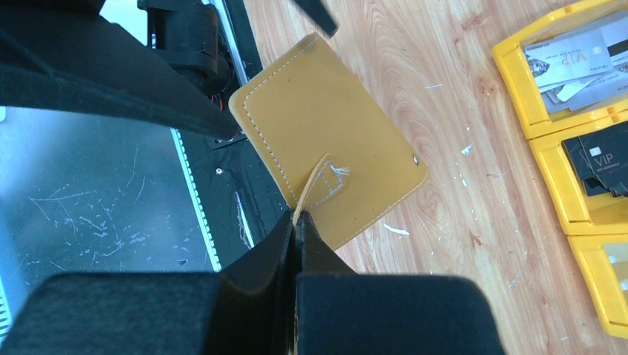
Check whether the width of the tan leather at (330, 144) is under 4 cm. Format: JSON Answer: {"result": false}
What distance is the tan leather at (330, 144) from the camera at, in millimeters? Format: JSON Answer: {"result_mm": 136}
